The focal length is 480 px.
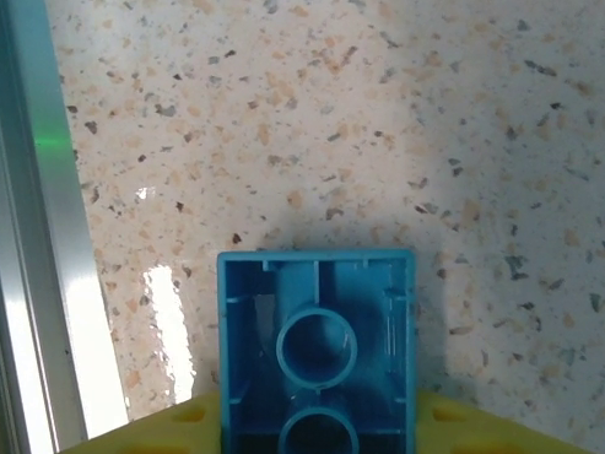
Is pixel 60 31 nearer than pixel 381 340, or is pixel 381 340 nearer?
pixel 381 340

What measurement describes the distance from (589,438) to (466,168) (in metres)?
0.060

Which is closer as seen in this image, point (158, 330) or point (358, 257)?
point (358, 257)

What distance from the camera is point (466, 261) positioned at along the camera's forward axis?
9.9cm

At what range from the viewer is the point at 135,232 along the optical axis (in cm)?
10.5

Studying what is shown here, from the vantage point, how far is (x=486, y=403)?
96 mm

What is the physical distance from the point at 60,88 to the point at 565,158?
112mm

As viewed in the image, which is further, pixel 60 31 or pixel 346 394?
pixel 60 31

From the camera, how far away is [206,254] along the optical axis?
4.07 inches

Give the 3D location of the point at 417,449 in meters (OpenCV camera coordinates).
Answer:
(0.019, 0.036, 0.076)

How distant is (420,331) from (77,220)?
7.8 centimetres

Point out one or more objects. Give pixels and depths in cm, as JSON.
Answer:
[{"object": "rail", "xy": [27, 246], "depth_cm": 10.8}, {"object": "counter", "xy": [470, 87], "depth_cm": 10.2}, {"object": "blue brick", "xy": [317, 380], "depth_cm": 7.7}]

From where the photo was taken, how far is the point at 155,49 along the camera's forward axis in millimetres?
109

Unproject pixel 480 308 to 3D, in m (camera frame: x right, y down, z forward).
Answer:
(0.037, 0.017, 0.098)

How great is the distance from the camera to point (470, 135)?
0.101 meters

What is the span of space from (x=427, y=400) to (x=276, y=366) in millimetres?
28

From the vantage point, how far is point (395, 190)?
102 mm

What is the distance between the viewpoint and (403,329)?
0.079 meters
